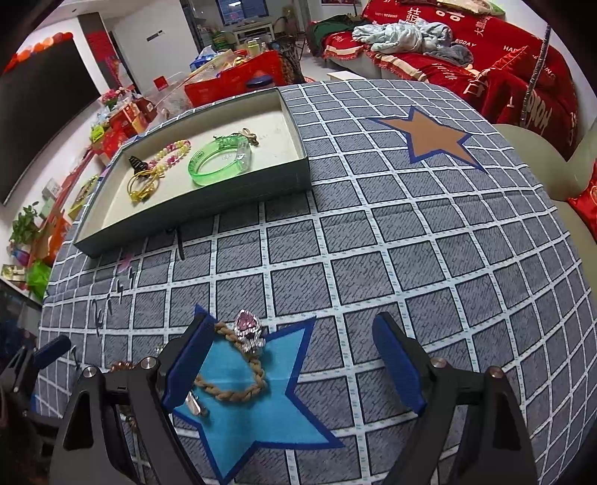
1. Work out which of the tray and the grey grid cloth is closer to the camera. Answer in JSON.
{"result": "grey grid cloth"}
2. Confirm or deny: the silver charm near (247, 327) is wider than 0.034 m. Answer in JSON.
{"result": false}
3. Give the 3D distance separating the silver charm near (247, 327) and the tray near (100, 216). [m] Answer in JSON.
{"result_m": 0.284}
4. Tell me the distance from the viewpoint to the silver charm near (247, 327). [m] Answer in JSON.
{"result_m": 0.139}
